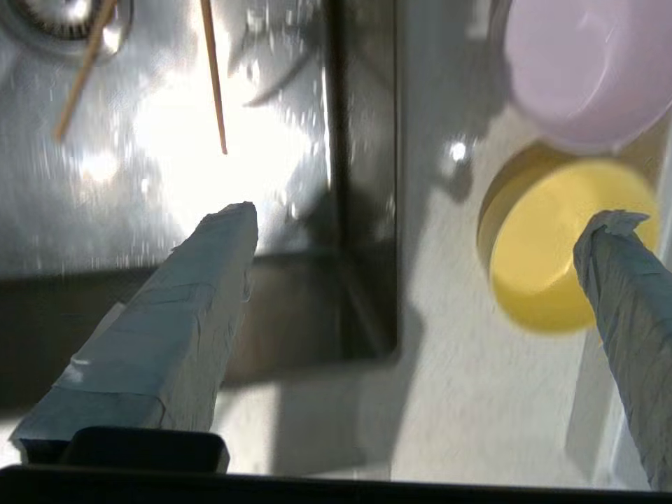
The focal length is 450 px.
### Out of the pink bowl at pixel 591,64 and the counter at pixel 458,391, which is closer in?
pink bowl

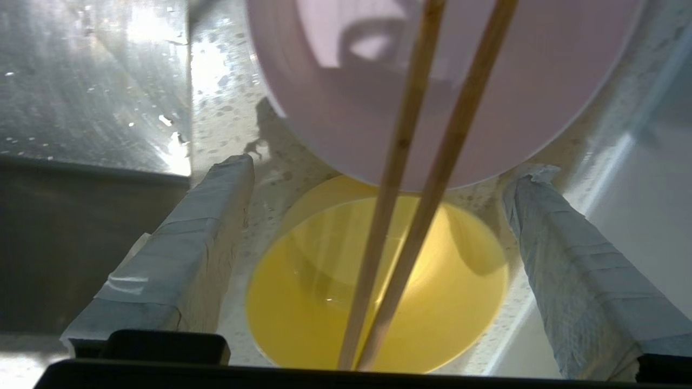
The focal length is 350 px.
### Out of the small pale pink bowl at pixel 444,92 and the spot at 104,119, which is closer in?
small pale pink bowl at pixel 444,92

